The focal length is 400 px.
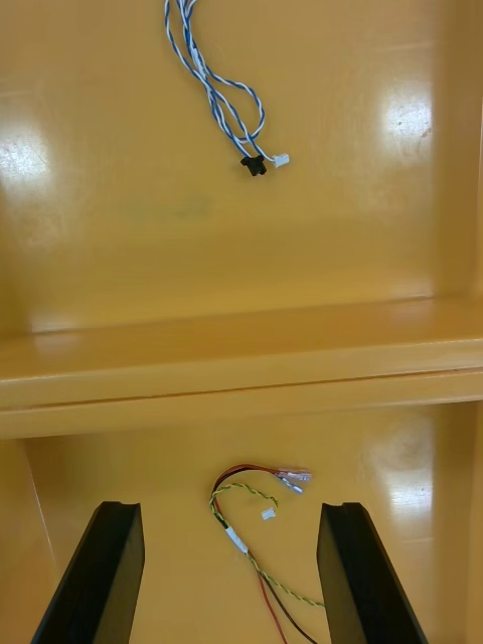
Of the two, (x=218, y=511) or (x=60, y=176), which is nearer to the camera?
(x=60, y=176)

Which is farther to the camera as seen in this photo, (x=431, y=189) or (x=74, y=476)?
(x=74, y=476)

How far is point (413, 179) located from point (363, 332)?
3.70 inches

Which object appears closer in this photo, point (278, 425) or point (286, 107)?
point (286, 107)

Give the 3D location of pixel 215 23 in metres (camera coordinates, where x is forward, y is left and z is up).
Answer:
(0.201, 0.009, 0.152)

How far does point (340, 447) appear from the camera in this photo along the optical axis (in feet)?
0.86

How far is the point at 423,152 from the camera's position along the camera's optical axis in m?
0.21

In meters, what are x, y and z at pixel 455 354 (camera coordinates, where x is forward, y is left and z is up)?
(0.179, -0.101, -0.015)

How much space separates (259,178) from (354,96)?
0.07 meters

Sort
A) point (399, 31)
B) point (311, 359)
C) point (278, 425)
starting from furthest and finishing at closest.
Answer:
point (278, 425) > point (399, 31) > point (311, 359)

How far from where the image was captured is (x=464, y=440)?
0.856ft

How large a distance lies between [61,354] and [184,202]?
106 millimetres

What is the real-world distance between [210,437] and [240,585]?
0.414 ft

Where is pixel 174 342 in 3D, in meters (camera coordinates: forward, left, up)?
(0.210, 0.031, -0.011)

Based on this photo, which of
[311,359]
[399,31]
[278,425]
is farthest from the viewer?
[278,425]

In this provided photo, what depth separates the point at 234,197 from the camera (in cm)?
22.3

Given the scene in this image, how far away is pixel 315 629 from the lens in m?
0.30

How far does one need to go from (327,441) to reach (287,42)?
233mm

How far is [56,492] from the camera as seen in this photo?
10.85 inches

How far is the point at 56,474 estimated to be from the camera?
272 millimetres

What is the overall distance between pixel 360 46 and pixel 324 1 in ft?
0.09

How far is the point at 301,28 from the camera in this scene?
20.0 centimetres

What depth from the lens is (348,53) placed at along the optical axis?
0.20 m
